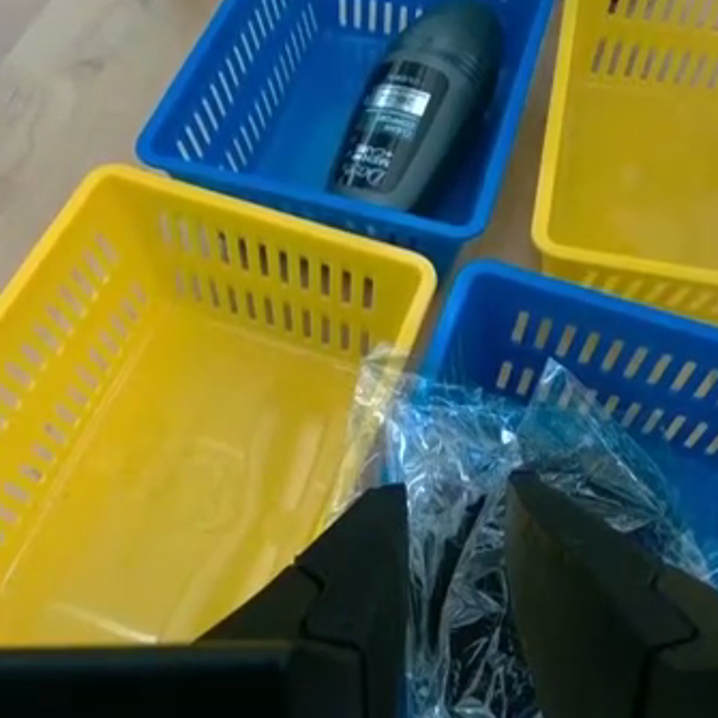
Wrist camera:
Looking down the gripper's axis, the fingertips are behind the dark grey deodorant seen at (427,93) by 17.4 centimeters.
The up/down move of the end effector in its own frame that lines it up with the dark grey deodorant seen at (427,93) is 6.7 centimeters up.
